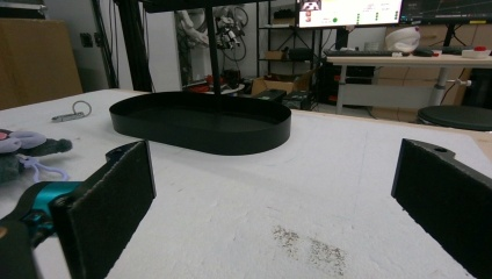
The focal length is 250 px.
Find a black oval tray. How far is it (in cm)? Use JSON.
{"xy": [223, 124], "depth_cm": 39.5}
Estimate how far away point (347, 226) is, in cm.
18.6
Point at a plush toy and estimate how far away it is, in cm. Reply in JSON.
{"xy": [24, 144], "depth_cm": 24.6}
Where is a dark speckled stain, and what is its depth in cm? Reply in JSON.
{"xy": [304, 249], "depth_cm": 16.8}
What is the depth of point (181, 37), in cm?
289.6
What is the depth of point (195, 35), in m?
2.77
